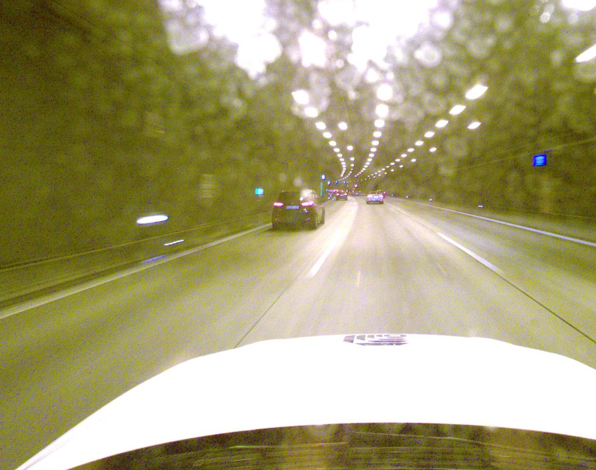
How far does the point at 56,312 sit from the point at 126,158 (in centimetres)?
588

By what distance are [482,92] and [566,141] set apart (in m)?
8.16

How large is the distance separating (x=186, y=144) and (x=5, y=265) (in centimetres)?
711

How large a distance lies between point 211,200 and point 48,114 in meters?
8.06

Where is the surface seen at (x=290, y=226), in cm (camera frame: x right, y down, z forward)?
(-16, -33, 1420)

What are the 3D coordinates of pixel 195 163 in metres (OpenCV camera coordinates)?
(-3.55, -2.60, 14.74)

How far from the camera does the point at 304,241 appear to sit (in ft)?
39.4

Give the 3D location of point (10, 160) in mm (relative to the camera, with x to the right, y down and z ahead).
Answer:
(-4895, -1349, 7743)

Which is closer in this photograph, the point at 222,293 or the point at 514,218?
the point at 222,293

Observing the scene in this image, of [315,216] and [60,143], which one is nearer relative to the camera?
[60,143]

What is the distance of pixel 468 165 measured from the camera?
3356 cm

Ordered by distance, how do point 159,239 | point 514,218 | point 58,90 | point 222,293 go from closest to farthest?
1. point 222,293
2. point 58,90
3. point 159,239
4. point 514,218

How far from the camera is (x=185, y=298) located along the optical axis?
6.27m

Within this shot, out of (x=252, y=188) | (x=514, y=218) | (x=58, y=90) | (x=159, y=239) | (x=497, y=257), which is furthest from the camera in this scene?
(x=252, y=188)

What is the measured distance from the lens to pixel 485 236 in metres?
11.5

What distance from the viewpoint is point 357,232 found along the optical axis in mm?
13938

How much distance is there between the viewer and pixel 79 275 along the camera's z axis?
318 inches

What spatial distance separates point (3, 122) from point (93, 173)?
2.36 meters

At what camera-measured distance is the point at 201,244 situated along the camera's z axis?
40.9 ft

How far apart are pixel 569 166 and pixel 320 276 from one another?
53.6ft

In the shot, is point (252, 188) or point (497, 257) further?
point (252, 188)

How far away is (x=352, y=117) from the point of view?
18482 millimetres

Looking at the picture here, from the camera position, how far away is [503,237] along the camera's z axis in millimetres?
10984
